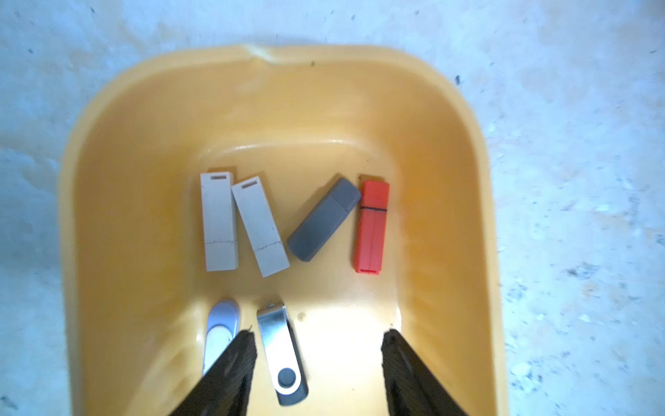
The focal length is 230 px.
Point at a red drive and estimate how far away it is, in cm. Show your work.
Location: (375, 189)
Edges: (359, 226), (385, 228)
Span in the image = √((385 - 359)² + (228 - 226)²) = 26 px
True span ≈ 1.7 cm
Depth = focal length · true span / span in the image = 230 · 1.7 / 26 = 15.0 cm
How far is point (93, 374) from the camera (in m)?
0.088
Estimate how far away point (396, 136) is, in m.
0.131
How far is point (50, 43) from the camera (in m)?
0.144
